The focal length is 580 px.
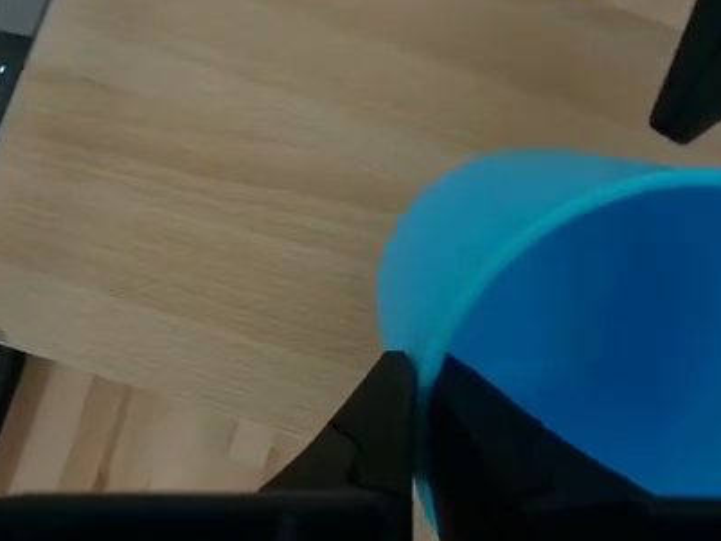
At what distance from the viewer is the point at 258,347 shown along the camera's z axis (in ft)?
0.689

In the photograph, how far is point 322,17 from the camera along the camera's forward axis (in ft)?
0.721

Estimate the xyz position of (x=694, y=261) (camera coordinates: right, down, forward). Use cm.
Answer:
(8.1, -0.2, 13.8)

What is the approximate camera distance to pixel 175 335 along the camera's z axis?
210mm

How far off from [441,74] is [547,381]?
121mm

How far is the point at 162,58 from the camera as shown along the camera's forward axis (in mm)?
216

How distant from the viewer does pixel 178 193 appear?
21.3cm

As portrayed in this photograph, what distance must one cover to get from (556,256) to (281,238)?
0.100 meters

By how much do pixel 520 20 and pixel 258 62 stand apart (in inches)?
3.96

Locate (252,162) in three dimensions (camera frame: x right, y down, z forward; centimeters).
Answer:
(-3.9, -3.9, 21.5)

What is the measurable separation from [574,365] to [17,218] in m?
0.196

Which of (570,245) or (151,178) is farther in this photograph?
(151,178)

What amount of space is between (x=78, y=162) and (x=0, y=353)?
7.47 inches

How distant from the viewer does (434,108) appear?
0.715ft

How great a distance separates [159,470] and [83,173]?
8.10 inches

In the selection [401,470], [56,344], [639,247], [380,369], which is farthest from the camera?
[56,344]

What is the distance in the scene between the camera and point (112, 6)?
218 mm

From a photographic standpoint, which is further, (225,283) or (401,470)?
(225,283)

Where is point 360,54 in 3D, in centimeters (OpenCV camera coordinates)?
(0.0, -8.0, 21.9)

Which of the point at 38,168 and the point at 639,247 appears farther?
the point at 38,168

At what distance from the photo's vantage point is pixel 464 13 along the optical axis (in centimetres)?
22.2

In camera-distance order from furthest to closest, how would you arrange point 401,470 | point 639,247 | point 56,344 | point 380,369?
point 56,344
point 639,247
point 380,369
point 401,470

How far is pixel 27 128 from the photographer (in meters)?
0.215
